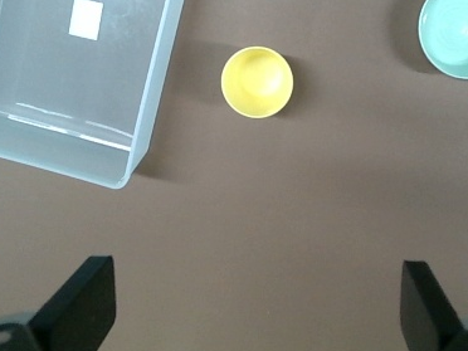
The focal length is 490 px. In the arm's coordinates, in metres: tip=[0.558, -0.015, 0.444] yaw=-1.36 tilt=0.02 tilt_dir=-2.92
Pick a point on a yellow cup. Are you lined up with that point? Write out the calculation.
Yellow cup: at (256, 76)
Going straight down, the gripper lands at: (281, 113)
Offset right in the picture ≈ -0.031 m
Offset up in the picture ≈ 0.048 m
Picture right, in the arm's axes = (cos(yaw), sin(yaw)) = (cos(-1.36), sin(-1.36)) = (0.209, -0.978)
Picture up, in the arm's axes = (-sin(yaw), cos(yaw)) = (0.978, 0.209)
Move = offset right × picture right + offset up × picture up = -0.031 × (0.209, -0.978) + 0.048 × (0.978, 0.209) = (0.040, 0.040) m
Target = tip + move = (0.558, -0.015) + (0.040, 0.040) = (0.598, 0.025) m
Length of the move = √(0.040² + 0.040²) = 0.057 m
Lined up (within 0.02 m)? 0.057 ≥ 0.02, so no
